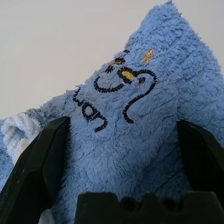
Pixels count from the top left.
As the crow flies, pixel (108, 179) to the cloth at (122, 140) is 0.9in.
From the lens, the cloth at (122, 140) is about 4.1in away.
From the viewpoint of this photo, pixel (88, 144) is 4.1in away.
